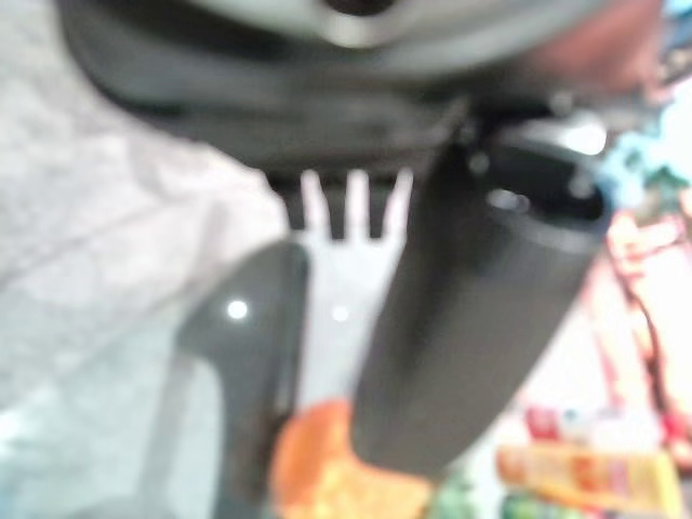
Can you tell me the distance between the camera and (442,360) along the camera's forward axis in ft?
0.22

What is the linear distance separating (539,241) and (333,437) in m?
0.20

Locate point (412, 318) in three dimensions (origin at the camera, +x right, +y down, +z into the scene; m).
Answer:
(0.011, 0.010, 0.069)

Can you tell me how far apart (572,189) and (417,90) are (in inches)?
1.26

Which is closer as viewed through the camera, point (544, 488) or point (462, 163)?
point (462, 163)

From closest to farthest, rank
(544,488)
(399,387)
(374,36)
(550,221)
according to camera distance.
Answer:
(374,36), (550,221), (399,387), (544,488)

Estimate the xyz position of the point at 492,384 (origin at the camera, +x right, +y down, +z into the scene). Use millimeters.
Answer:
(26, 23, 66)

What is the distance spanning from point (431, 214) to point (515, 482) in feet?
1.65

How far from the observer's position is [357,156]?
0.221 feet

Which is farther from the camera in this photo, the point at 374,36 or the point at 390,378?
the point at 390,378

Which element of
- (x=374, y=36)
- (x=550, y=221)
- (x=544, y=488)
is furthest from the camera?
(x=544, y=488)

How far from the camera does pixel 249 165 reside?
0.241 ft

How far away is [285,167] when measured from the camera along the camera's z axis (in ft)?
0.25

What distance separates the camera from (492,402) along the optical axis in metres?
0.07

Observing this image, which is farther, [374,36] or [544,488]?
[544,488]

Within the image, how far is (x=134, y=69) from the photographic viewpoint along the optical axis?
4.0cm

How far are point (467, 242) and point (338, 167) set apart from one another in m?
0.04

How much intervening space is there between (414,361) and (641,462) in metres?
0.45

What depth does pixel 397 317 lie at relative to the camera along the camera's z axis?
0.07 m

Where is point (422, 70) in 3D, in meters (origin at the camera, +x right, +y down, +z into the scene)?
(0.007, -0.024, 0.039)

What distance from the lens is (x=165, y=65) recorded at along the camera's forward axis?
3.9 cm

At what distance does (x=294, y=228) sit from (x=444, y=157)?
0.09 metres

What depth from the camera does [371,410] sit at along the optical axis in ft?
0.30
